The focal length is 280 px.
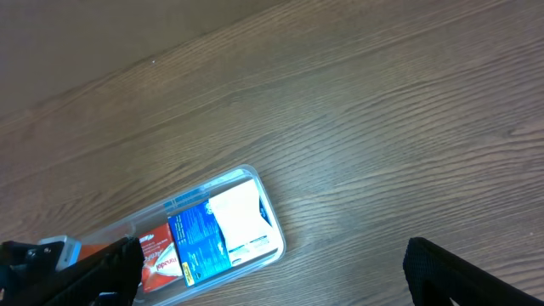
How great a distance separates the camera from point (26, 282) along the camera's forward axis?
297 mm

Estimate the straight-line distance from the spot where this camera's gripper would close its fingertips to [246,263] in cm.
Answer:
36.6

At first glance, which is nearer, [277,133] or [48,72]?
[277,133]

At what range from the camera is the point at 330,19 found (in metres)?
0.51

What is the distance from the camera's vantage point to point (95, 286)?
2.85 inches

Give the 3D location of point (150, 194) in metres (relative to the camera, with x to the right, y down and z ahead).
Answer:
(-0.222, 0.078, 0.510)

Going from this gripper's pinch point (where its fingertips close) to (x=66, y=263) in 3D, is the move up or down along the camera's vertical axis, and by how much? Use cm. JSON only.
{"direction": "down", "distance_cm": 9.8}

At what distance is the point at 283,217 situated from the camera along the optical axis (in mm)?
447

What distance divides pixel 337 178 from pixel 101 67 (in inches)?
21.03

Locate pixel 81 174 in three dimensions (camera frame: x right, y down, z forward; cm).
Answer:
(-38.2, 4.6, 55.4)

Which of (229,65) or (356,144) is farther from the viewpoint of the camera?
(229,65)

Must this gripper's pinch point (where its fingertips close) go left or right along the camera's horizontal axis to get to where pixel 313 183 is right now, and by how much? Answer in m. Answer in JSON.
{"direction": "right", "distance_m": 0.071}

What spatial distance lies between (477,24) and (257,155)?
1.392 ft

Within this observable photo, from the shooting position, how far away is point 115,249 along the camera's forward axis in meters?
0.08

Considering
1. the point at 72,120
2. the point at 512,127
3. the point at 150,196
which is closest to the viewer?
the point at 512,127

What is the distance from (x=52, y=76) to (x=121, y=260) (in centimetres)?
66.3

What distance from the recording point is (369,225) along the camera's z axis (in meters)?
0.42

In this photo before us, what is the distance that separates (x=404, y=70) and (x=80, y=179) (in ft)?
2.11

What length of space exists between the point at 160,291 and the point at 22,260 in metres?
0.21

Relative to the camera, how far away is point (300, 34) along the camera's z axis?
0.52 metres

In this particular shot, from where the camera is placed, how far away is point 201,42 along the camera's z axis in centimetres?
56.6

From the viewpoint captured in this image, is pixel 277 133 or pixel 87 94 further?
pixel 87 94

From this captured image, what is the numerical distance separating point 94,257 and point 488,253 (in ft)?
1.55

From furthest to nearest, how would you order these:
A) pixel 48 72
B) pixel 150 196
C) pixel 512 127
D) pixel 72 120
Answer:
pixel 72 120
pixel 48 72
pixel 150 196
pixel 512 127

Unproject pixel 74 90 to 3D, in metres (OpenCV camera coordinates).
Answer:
(-0.437, -0.138, 0.611)

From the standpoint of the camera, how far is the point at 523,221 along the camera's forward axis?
37.5cm

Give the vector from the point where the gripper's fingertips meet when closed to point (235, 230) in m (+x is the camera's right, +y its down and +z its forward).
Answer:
(-0.051, 0.083, 0.318)
